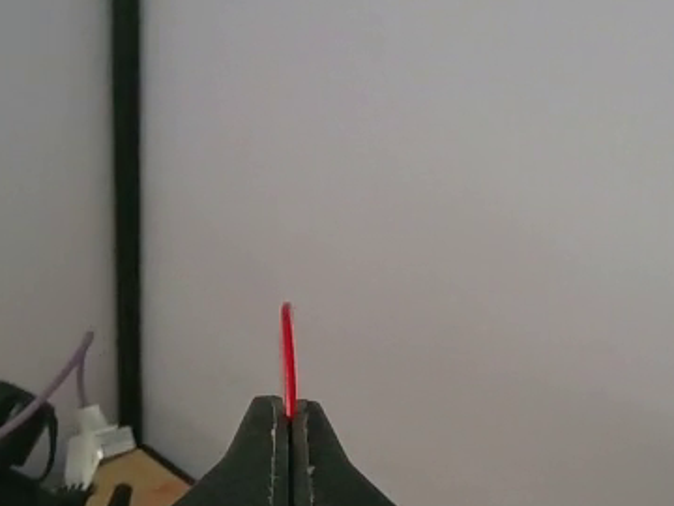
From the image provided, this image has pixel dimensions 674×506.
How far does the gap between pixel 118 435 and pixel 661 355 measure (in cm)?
50.5

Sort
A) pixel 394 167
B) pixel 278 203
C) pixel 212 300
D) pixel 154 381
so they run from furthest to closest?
1. pixel 154 381
2. pixel 212 300
3. pixel 278 203
4. pixel 394 167

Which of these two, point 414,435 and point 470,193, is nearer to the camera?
point 470,193

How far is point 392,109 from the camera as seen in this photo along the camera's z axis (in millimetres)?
699

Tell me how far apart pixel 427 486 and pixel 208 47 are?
0.540 meters

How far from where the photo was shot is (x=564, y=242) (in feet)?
2.025

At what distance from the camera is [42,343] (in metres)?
0.963

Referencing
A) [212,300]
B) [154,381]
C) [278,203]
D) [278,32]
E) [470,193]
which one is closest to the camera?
[470,193]

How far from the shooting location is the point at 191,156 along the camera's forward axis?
0.899 metres

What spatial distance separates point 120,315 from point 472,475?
0.572 meters

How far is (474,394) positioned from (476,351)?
45 mm

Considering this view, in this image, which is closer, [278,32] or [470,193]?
[470,193]

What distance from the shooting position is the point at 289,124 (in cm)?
78.5

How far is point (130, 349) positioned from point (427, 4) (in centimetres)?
67.9

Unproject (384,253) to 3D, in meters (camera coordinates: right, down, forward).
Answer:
(0.048, 0.002, 0.742)

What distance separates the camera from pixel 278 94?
78.7 centimetres

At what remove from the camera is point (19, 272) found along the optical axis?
909mm

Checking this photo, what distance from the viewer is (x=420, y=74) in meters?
0.672

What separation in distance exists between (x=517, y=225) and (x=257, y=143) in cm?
31.7

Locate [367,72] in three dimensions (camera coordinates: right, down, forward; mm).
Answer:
(29, -168, 707)

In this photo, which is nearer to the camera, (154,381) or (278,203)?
(278,203)

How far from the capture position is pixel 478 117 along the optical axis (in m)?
0.645

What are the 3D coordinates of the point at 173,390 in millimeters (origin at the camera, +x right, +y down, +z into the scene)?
(-238, 201, 1052)
